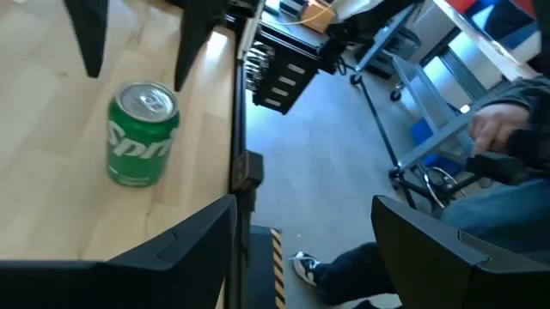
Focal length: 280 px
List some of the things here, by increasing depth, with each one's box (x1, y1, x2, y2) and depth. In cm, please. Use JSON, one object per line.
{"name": "green Sprite can", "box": [107, 82, 179, 187], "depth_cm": 24.5}
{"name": "black sneaker", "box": [290, 251, 321, 287], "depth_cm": 128.7}
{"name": "blue bin", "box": [411, 118, 463, 175], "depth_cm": 273.9}
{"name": "brown cardboard box", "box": [301, 0, 335, 33], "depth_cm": 312.5}

